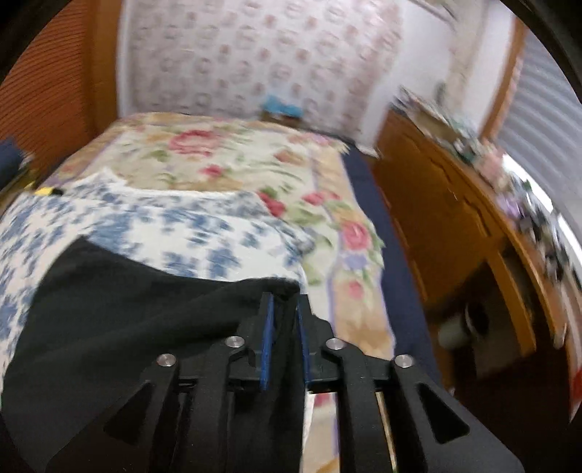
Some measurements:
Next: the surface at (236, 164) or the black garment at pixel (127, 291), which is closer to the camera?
black garment at pixel (127, 291)

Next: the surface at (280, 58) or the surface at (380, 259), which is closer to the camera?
surface at (380, 259)

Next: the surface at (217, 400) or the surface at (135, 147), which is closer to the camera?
surface at (217, 400)

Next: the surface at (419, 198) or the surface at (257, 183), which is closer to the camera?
surface at (257, 183)

